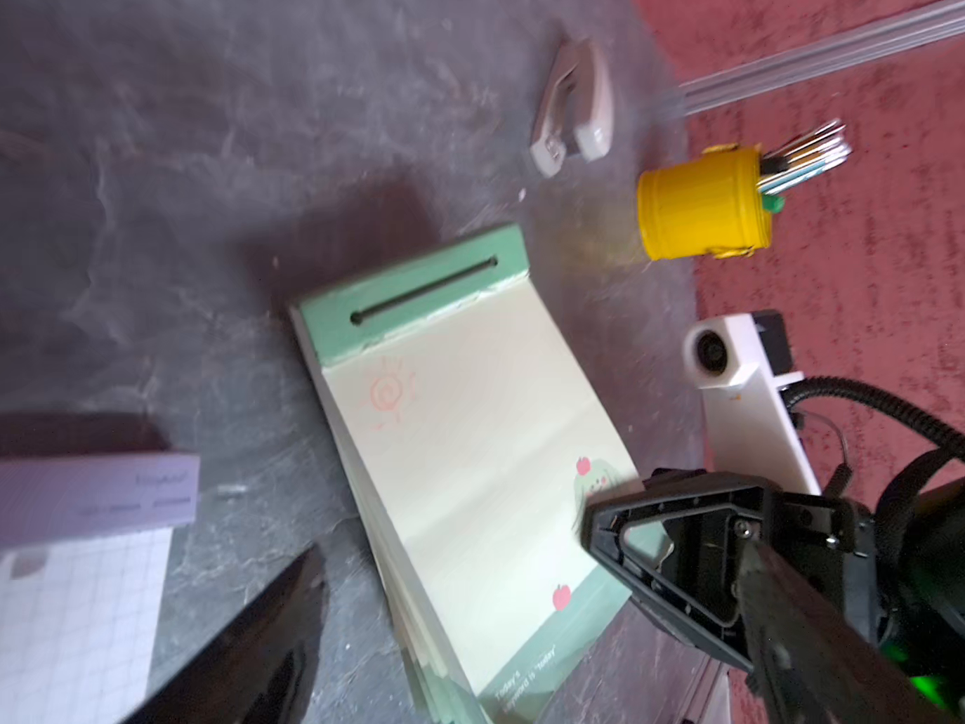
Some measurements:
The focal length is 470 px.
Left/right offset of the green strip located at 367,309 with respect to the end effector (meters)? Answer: 0.054 m to the left.
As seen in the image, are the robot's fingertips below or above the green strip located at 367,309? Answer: Below.
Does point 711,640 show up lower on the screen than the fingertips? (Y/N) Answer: Y.
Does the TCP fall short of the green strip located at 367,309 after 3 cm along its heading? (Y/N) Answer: Y.
